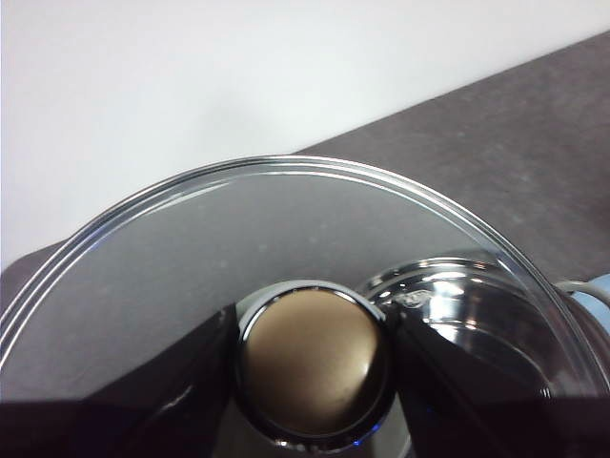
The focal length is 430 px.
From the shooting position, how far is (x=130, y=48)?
608 mm

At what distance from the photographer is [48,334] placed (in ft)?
0.548

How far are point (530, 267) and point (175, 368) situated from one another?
147mm

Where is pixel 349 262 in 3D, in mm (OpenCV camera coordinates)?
(17, 15, 193)

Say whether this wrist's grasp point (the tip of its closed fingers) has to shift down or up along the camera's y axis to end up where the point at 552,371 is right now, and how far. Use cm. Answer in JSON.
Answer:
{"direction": "down", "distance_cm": 2.8}

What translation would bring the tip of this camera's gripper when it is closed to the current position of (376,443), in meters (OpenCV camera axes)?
(0.021, 0.044, 0.012)

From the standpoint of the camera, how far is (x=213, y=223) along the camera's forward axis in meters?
0.191

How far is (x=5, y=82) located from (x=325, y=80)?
0.467m

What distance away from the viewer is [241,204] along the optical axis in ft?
0.634

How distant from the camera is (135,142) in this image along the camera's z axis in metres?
0.695

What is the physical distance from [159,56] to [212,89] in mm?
88

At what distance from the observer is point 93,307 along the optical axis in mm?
175

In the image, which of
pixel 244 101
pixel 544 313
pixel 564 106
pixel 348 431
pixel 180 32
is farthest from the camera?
pixel 564 106

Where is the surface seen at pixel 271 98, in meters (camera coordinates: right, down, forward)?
(-0.069, -0.221, 0.732)

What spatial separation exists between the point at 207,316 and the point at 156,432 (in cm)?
11.2

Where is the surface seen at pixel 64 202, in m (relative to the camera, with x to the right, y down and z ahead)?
(-0.407, -0.044, 0.715)

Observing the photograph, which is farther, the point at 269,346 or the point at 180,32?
the point at 180,32

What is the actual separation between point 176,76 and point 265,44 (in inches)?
5.67

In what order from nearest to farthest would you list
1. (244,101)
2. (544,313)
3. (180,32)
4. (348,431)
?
(348,431) < (544,313) < (180,32) < (244,101)

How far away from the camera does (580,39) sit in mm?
902

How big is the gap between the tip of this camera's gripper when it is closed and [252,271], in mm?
66

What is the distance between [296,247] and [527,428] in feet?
0.460

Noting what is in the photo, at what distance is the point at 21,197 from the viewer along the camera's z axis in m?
0.683

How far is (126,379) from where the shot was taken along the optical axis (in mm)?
87

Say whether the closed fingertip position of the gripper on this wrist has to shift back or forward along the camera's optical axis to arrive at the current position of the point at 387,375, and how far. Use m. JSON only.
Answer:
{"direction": "back", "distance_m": 0.021}

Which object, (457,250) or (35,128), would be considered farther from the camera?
(35,128)

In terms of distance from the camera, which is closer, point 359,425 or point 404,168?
point 359,425
